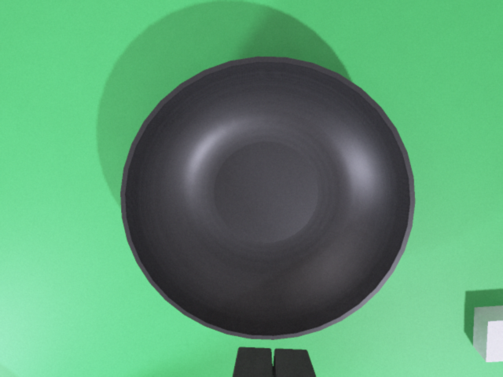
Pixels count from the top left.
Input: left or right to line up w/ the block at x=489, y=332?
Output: right
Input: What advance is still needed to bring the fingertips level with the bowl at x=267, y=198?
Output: roughly 18.2 cm
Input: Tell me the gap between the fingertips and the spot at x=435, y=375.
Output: roughly 27.1 cm
